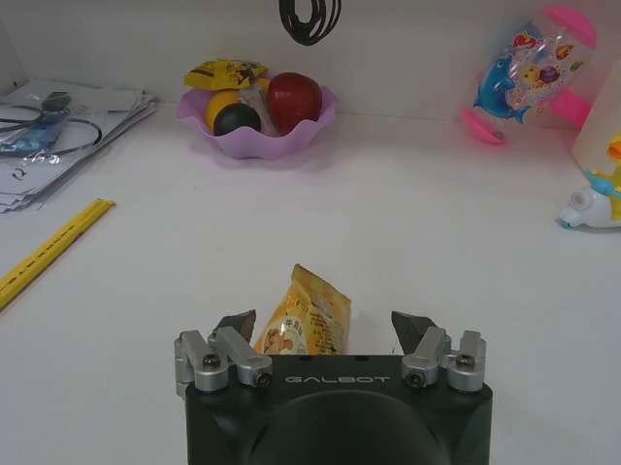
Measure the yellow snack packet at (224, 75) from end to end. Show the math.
Actual size ≈ 10.0 cm
Endpoints: (186, 75), (260, 75)
Size in pixels = 260 - 186 = 74 px
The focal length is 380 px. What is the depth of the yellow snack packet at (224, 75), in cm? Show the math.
Depth = focal length × actual size / size in pixels = 380 × 10.0 / 74 = 51.4 cm
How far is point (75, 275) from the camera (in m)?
0.336
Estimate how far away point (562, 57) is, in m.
0.450
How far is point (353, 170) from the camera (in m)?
0.486
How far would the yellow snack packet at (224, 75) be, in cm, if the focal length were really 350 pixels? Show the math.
Depth = focal length × actual size / size in pixels = 350 × 10.0 / 74 = 47.3 cm
